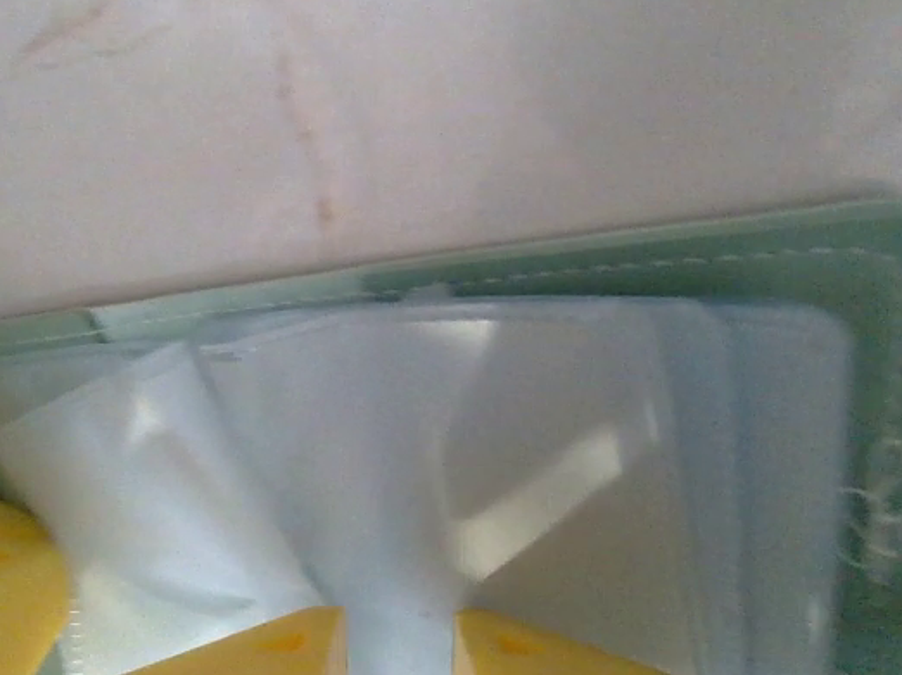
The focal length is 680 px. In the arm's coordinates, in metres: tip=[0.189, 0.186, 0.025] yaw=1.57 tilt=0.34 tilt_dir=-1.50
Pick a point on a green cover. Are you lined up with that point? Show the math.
Green cover: at (861, 259)
Where the gripper would land: (417, 603)
Gap right in the picture ~ 0.042 m
Gap up in the picture ~ 0.055 m
Picture right, in the arm's axes = (cos(yaw), sin(yaw)) = (cos(1.57), sin(1.57)) = (0.001, 1.000)
Picture up, in the arm's axes = (-sin(yaw), cos(yaw)) = (-1.000, 0.001)
Move = gap right * picture right + gap up * picture up = 0.042 * (0.001, 1.000) + 0.055 * (-1.000, 0.001) = (-0.055, 0.042) m
New position = tip + move = (0.189, 0.186) + (-0.055, 0.042) = (0.134, 0.228) m
Length of the move = sqrt((-0.055)**2 + 0.042**2) = 0.069 m
Lined up (within 0.02 m)? 0.069 >= 0.02, so no
